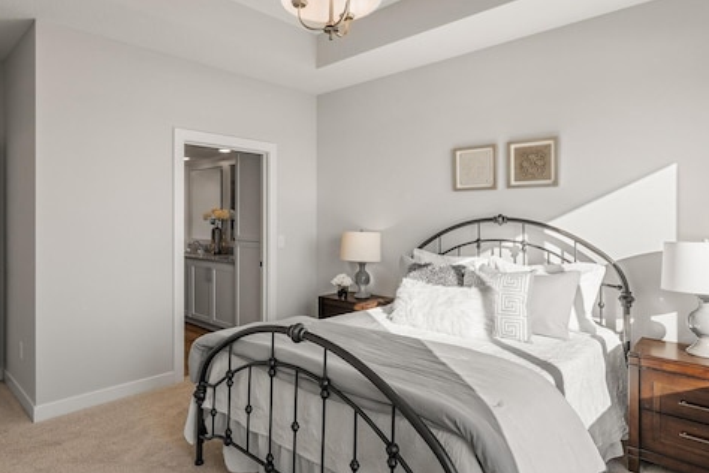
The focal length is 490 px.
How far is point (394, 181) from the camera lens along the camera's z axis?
4461mm

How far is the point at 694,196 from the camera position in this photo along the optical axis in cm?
304

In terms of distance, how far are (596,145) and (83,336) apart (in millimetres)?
3743

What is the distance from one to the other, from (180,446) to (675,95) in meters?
3.59

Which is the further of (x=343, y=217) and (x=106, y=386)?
(x=343, y=217)

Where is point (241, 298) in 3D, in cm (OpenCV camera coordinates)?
(-123, 67, 523)

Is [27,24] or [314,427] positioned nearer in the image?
[314,427]

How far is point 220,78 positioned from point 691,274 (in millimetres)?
3593

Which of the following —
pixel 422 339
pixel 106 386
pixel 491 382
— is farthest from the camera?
pixel 106 386

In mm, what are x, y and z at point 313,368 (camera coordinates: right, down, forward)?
(-181, 561, 2097)

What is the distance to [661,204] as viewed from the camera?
315cm

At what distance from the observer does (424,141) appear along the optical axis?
4.24m

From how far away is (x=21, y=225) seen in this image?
11.1 feet

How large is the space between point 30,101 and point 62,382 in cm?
195

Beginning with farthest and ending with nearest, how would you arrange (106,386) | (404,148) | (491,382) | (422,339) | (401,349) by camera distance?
(404,148), (106,386), (422,339), (401,349), (491,382)

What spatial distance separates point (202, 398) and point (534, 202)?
8.56 feet

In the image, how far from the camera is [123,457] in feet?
8.82

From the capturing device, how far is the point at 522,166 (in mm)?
3695

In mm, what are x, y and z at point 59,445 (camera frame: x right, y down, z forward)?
(-1755, 1239, 2791)

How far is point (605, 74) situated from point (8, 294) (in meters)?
4.74

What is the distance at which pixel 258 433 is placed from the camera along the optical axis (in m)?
2.34

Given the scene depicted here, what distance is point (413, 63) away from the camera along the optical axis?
4155mm
